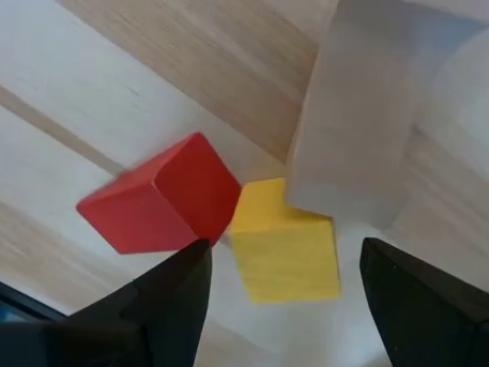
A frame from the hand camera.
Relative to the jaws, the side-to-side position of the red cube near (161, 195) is 3.8 centimetres to the left.
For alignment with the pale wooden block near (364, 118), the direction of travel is right.
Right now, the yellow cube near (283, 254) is 0.9 centimetres from the gripper tips.
